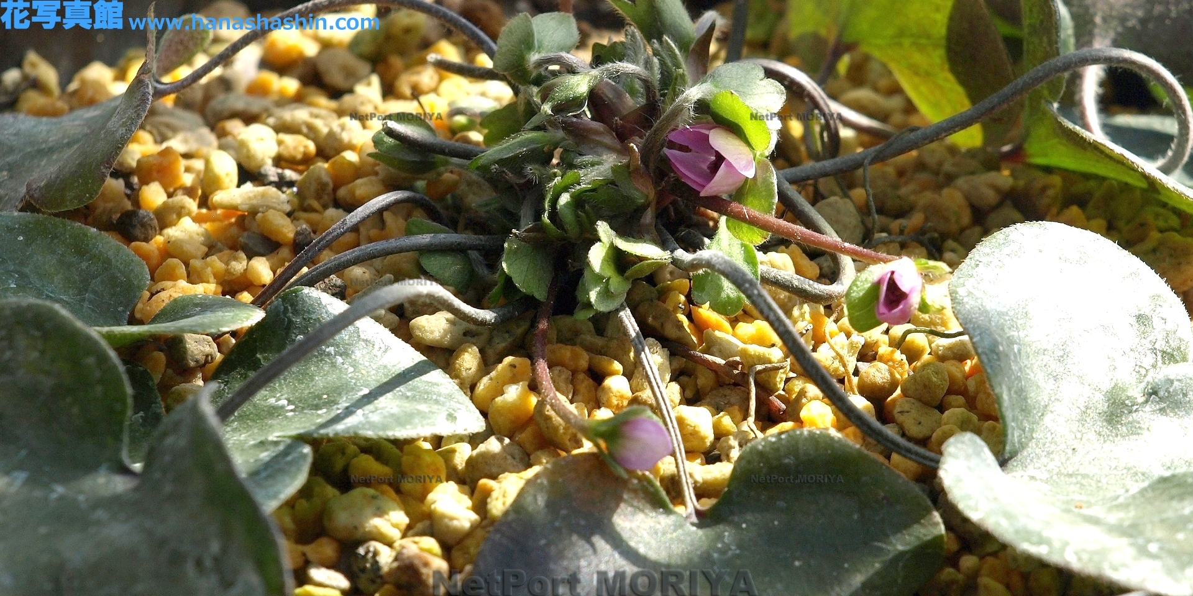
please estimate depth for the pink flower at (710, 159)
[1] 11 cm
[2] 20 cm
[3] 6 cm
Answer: 2
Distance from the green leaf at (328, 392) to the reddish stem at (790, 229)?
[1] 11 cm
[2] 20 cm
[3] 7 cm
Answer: 3
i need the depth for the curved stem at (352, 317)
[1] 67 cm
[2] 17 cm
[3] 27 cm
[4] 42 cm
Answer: 2
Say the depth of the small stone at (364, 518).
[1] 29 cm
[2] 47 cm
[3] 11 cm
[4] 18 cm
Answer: 4
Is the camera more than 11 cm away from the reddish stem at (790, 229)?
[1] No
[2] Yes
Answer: 2
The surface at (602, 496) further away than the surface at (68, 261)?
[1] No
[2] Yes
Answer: 1
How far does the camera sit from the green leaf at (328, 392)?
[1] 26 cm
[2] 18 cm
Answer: 2
